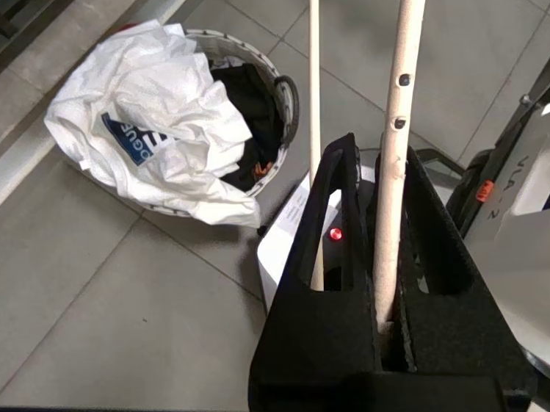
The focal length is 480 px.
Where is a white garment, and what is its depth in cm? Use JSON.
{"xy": [139, 89], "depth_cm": 83.8}
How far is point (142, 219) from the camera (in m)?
1.208
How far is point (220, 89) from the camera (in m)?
0.922
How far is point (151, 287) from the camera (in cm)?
118.3
